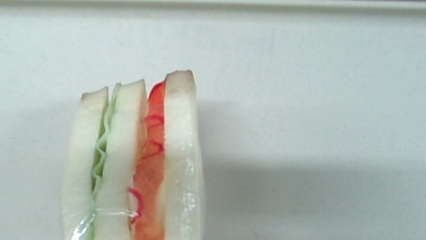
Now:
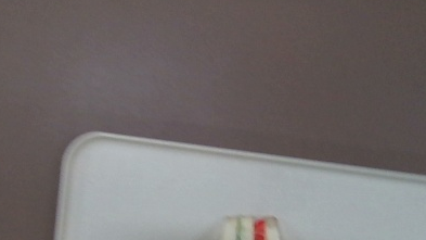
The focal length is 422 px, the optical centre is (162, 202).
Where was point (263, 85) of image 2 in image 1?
out of view
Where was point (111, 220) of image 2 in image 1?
out of view
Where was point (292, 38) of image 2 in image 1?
out of view
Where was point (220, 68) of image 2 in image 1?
out of view
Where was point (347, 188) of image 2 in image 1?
[329, 43]
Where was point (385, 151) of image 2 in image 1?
out of view
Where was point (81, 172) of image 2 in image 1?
out of view
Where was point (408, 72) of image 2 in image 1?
out of view
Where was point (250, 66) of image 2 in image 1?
out of view
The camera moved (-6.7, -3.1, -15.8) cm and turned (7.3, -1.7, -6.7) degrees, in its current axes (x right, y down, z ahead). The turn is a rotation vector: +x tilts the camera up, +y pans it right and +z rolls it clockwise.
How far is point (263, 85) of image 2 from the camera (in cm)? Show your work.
In image 1: out of view, so can't triangulate
Estimated depth: about 38.0 cm
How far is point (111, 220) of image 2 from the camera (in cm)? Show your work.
In image 1: out of view, so can't triangulate
Estimated depth: about 40.3 cm
